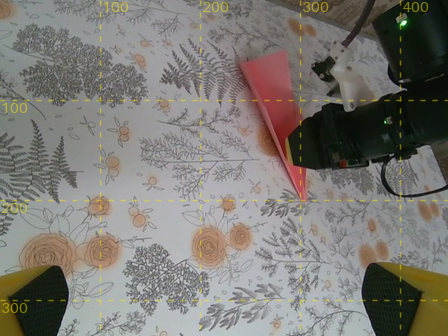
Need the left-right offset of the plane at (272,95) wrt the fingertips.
Around 3.3 in to the right.
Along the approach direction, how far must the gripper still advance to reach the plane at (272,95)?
Around 13.7 in to go.
